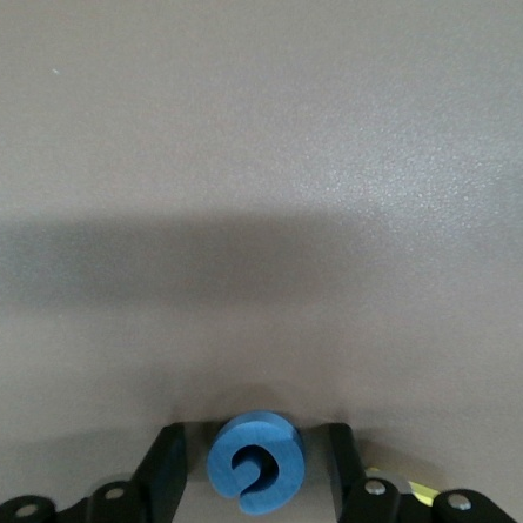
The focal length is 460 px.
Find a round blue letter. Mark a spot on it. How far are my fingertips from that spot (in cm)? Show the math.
Where the fingertips would meet: pixel (255, 449), depth ≈ 16.4 cm
Round blue letter: pixel (257, 464), depth ≈ 14.8 cm
Ahead = object depth - fingertip depth = 14.8 - 16.4 = -1.6 cm
Right of the fingertips ≈ 0.2 cm
Down from the fingertips ≈ -0.1 cm
Total distance = √(ahead² + right² + down²) = √((-1.6)² + 0.2² + (-0.1)²) = 1.6 cm
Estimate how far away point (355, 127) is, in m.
0.139
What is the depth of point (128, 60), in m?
0.138
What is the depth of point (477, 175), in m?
0.140
